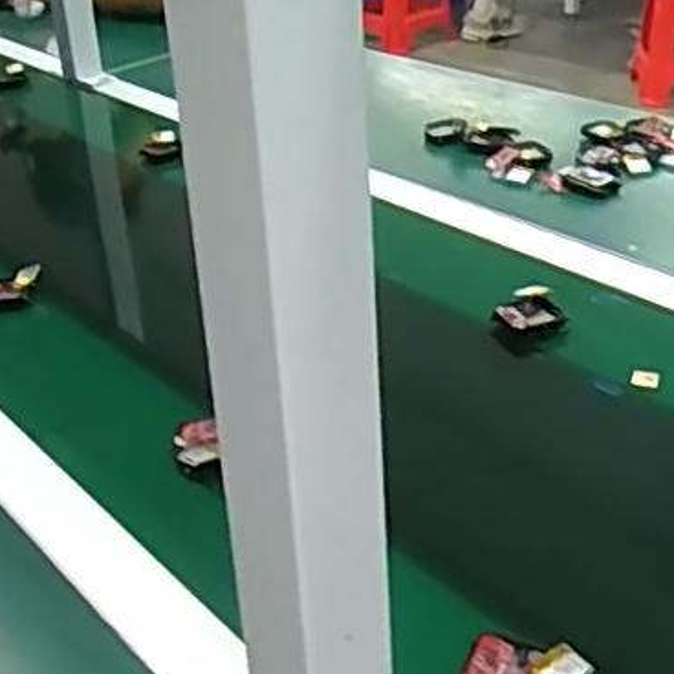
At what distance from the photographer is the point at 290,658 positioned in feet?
1.234

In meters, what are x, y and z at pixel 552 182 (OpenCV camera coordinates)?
(0.191, -0.139, 0.935)

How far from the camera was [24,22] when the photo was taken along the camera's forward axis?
1679mm

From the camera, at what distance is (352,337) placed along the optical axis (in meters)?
0.323

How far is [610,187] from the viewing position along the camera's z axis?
0.918 meters

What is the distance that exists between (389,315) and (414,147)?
33.6cm

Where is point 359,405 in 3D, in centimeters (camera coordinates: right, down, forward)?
(0.7, 2.1, 33.7)

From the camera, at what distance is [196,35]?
289 mm

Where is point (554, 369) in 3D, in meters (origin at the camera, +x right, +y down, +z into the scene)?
(0.148, 0.020, 0.735)

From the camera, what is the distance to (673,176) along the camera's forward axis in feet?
3.063

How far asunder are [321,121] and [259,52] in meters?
0.031

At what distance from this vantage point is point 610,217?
0.896 m

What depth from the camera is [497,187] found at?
951 mm

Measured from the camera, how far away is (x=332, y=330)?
31.6cm
